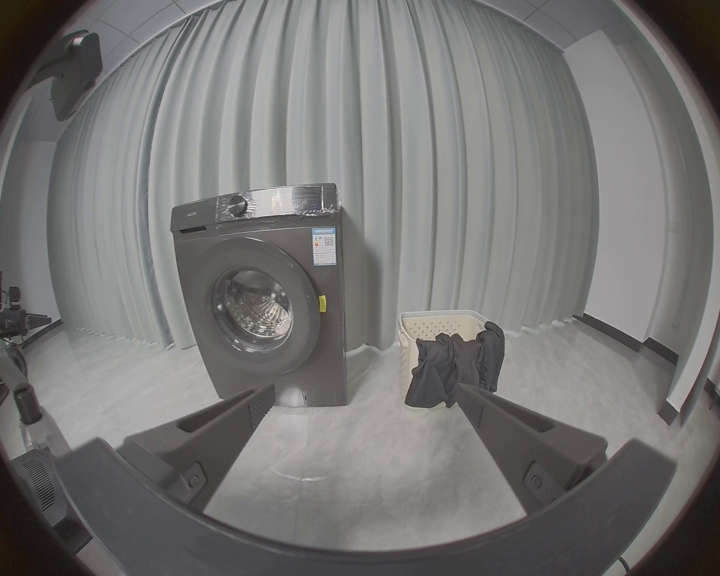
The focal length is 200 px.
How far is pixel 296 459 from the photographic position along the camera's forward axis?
20.16 inches

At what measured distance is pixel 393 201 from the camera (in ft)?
3.11

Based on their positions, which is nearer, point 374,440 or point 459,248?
point 374,440

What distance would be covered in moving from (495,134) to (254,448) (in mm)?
1997

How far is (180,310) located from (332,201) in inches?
51.44

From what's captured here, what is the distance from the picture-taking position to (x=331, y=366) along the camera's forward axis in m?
0.68

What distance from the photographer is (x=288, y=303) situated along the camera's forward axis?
25.85 inches

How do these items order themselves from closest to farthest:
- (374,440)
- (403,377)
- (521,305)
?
(374,440), (403,377), (521,305)

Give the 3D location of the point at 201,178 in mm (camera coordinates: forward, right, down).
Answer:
(801, -873, -604)

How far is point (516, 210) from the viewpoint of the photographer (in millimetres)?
948

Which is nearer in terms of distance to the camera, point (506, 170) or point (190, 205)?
point (190, 205)

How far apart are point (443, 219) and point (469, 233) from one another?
0.20 meters

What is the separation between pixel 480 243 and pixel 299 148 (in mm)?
1146

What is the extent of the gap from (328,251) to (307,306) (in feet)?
0.57

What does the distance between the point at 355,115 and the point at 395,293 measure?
1010 mm

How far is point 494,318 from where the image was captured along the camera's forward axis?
1.16 meters

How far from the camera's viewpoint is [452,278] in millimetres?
1057

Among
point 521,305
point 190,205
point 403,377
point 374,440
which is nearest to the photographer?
point 190,205

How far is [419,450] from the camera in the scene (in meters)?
0.54

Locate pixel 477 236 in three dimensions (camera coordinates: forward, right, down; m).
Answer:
(1.028, 0.690, -0.306)

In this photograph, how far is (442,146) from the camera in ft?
2.89

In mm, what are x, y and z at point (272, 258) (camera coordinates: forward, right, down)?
(524, -250, -82)

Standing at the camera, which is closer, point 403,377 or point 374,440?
point 374,440
